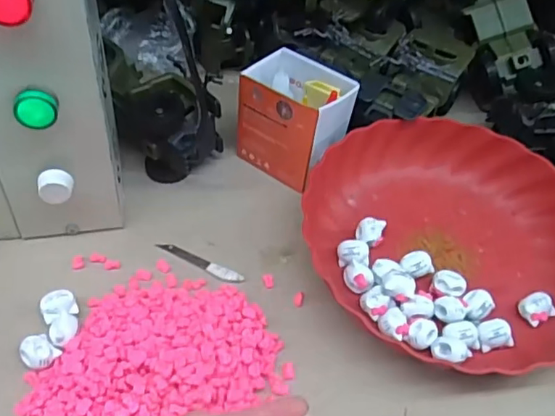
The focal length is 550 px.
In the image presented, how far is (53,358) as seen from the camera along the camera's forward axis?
381 millimetres

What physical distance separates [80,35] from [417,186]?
1.094 ft

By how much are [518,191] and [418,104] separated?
123 mm

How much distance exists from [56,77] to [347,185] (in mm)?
273

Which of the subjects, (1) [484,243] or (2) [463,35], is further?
(2) [463,35]

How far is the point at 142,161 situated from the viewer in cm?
53.6

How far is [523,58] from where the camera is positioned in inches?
23.59

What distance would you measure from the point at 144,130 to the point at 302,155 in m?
0.147

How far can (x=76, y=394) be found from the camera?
0.358 m

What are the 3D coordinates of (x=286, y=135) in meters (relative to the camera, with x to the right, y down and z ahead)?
(0.008, -0.067, 0.499)

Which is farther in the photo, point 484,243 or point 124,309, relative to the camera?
point 484,243

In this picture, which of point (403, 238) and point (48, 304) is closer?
point (48, 304)

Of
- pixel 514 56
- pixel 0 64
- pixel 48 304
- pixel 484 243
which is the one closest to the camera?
pixel 0 64

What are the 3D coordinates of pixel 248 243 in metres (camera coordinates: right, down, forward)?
(-0.026, 0.032, 0.485)

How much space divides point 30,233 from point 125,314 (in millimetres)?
125

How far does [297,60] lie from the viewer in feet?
1.708

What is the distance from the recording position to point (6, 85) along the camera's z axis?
35.9cm

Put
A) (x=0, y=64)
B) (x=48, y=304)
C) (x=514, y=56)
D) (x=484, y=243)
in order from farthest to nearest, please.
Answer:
(x=514, y=56)
(x=484, y=243)
(x=48, y=304)
(x=0, y=64)

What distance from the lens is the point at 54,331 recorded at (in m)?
0.394

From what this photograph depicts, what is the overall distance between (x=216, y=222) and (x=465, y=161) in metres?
0.246

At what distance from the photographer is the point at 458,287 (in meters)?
0.445

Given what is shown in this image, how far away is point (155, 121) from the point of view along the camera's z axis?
493mm

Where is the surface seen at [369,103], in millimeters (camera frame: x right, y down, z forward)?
(90, -102, 535)
